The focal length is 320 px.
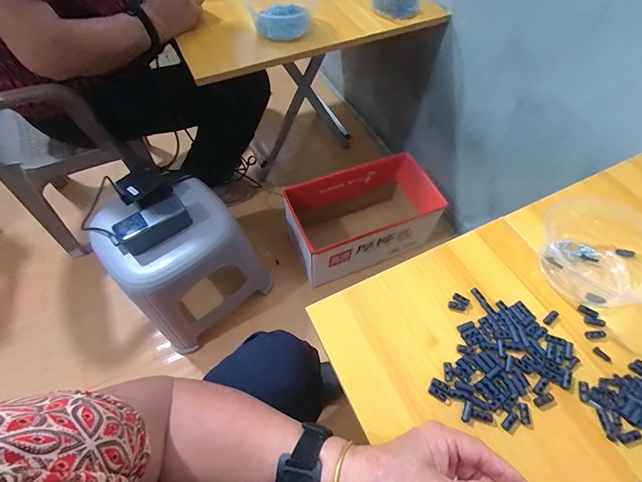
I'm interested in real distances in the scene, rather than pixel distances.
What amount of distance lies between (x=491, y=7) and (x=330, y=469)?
2.620 feet

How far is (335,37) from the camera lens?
0.763m

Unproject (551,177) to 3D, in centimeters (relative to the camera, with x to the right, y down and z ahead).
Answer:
(46.3, -12.7, 63.9)

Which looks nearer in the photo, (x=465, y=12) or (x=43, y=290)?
(x=465, y=12)

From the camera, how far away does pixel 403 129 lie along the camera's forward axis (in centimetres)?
116.0

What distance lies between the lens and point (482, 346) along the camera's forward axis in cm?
33.4

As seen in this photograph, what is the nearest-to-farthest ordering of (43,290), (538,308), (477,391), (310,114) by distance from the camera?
(477,391)
(538,308)
(43,290)
(310,114)

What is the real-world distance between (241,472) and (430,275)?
0.273 meters

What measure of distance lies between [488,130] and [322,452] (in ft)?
2.374

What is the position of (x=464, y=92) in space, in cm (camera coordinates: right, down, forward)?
(33.1, -34.2, 73.7)

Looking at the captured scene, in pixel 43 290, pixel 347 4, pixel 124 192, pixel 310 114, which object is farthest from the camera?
pixel 310 114

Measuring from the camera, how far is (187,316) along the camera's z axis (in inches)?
27.25

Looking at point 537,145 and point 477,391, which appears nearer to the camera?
point 477,391

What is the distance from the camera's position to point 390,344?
344 mm

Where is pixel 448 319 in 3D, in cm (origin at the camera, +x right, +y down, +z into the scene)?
(14.1, 8.6, 35.2)

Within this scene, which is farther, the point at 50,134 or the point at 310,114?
the point at 310,114

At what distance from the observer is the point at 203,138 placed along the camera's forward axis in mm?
886

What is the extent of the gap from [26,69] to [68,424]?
0.522 metres

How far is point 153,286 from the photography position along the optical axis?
0.579m

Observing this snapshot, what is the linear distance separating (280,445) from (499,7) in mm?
793

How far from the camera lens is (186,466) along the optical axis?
0.265m

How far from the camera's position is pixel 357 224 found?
0.974 m

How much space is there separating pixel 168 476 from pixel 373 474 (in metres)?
0.169
